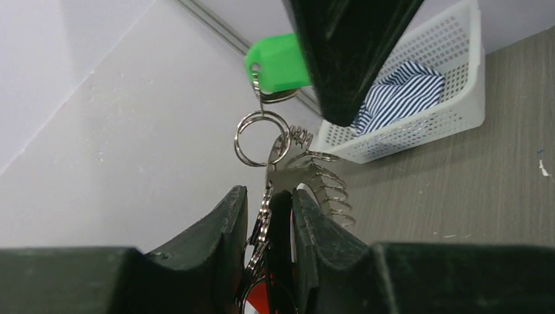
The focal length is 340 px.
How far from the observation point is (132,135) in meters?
0.728

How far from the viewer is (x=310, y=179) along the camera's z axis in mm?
145

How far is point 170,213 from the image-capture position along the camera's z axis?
29.18 inches

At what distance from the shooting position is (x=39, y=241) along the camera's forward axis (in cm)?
60.3

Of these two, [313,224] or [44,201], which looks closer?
[313,224]

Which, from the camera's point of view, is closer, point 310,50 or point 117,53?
point 310,50

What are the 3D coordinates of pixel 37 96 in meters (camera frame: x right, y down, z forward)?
(-0.473, -0.120, 0.645)

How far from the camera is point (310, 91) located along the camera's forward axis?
3.260 ft

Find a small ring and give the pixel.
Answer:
(261,138)

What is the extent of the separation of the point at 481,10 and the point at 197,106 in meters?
0.625

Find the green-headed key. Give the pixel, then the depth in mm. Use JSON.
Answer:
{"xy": [278, 62], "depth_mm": 135}

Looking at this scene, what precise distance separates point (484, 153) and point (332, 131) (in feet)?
1.054

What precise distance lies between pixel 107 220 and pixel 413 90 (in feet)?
2.230

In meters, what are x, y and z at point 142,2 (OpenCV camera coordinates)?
(-0.325, -0.372, 0.793)

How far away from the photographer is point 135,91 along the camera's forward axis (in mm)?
748

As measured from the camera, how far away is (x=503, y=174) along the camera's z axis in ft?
1.575

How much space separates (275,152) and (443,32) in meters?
0.660

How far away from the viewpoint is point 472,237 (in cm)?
46.6

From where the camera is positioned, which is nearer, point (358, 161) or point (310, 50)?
point (310, 50)
